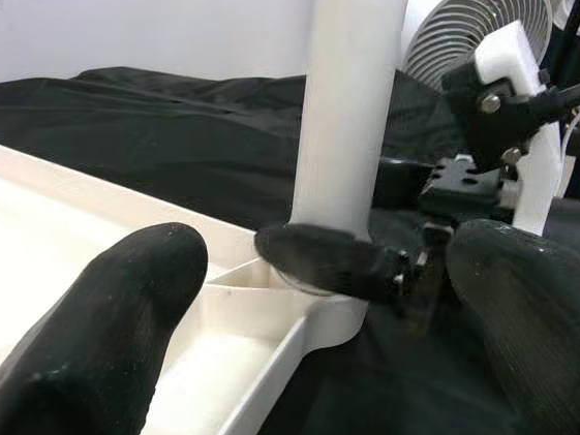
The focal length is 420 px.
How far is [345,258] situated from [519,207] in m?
0.073

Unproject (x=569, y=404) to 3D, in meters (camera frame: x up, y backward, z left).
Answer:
(-0.029, -0.065, -0.043)

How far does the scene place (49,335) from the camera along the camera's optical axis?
0.198 feet

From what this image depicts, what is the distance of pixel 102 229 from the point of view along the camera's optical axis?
284 millimetres

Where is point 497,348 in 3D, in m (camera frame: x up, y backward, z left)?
(-0.025, -0.081, -0.039)

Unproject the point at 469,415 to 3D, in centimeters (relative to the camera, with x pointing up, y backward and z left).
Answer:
(-9.8, -21.0, -8.9)

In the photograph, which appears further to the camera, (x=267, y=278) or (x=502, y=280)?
(x=267, y=278)

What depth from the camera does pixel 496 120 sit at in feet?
0.512

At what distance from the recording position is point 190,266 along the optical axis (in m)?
0.089

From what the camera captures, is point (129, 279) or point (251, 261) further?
point (251, 261)

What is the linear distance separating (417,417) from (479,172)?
12.3 centimetres

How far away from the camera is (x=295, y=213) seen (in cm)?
21.4

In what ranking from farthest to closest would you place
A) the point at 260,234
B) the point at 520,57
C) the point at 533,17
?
the point at 533,17 > the point at 260,234 > the point at 520,57

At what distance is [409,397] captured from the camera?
21.8 centimetres

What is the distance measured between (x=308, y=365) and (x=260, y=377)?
0.211 feet

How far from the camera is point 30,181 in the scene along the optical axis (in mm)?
310

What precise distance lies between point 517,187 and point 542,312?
4.56 inches

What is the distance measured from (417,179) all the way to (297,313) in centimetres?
9.3

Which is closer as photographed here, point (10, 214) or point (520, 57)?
point (520, 57)

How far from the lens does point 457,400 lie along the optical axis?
21.7 centimetres

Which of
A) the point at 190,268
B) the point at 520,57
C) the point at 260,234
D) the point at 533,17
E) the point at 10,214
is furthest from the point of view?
the point at 533,17

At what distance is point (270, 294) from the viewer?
210 millimetres
